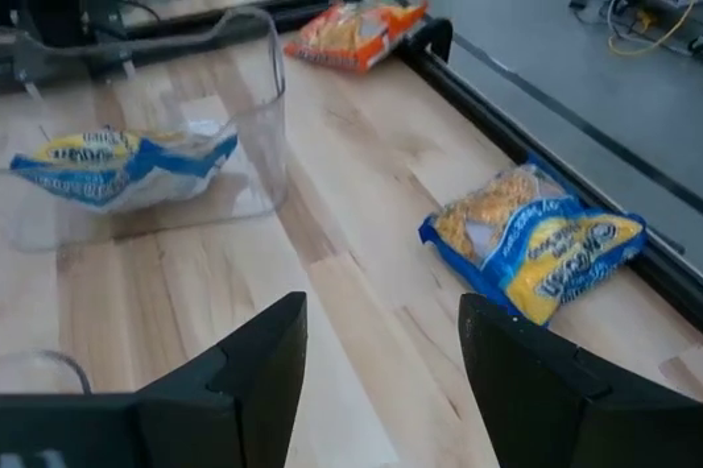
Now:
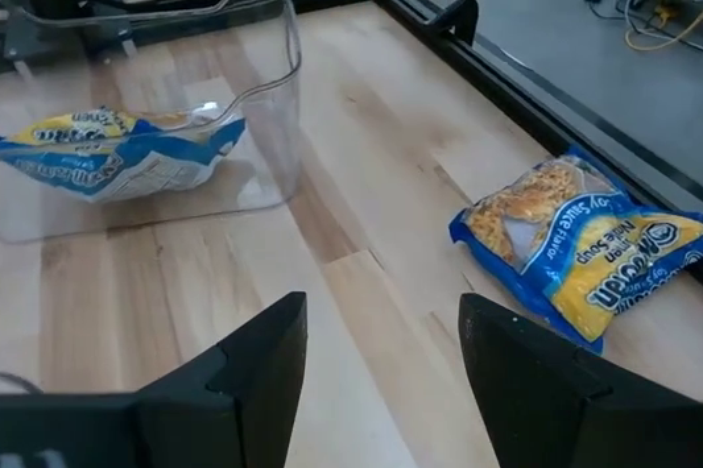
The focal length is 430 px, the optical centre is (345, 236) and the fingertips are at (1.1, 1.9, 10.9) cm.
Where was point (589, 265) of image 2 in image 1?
[538, 261]
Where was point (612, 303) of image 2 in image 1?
[556, 294]
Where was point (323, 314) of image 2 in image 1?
[308, 309]
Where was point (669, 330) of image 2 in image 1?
[608, 316]
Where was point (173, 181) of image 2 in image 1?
[173, 193]
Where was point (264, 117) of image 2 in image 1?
[255, 134]
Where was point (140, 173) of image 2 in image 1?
[144, 187]
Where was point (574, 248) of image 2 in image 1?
[526, 246]
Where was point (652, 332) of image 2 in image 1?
[593, 319]
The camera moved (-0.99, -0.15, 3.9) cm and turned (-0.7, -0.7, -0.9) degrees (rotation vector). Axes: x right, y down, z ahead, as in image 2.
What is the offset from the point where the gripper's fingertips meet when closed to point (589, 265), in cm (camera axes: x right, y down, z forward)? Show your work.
In image 1: (538, 261)
Lens distortion: small
Corrected for the turn = (538, 261) rotated by (0.7, 0.7, 0.9) degrees = (544, 259)
Parallax in x = 544 - 589 = -45 px
Pixels from centre = 544 - 345 = 199 px
Depth = (focal length * move right - pixels from centre * move ahead) / parallax = (430 * (-0.99) - 199 * 3.9) / (-45) = (-425.7 - 776.1) / (-45) = -1201.8 / (-45) = 26.7 cm
Right of the camera ~ 15.3 cm
Down from the camera ~ 1.9 cm
Offset = (right, down, depth) - fingertips = (15.3, 1.9, 26.7) - (1.1, 1.9, 10.9) = (14.2, 0.0, 15.8) cm
Between the fingers? no
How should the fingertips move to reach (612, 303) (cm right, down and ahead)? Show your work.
In image 1: (556, 294)
Lens distortion: small
Corrected for the turn = (556, 294) rotated by (0.7, 0.7, 0.9) degrees = (561, 292)
Parallax in x = 561 - 612 = -51 px
Pixels from centre = 561 - 345 = 216 px
Depth = (focal length * move right - pixels from centre * move ahead) / parallax = (430 * (-0.99) - 216 * 3.9) / (-51) = (-425.7 - 842.4) / (-51) = -1268.1 / (-51) = 24.9 cm
Right of the camera ~ 15.7 cm
Down from the camera ~ 4.0 cm
Offset = (right, down, depth) - fingertips = (15.7, 4.0, 24.9) - (1.1, 1.9, 10.9) = (14.6, 2.1, 14.0) cm
Between the fingers? no
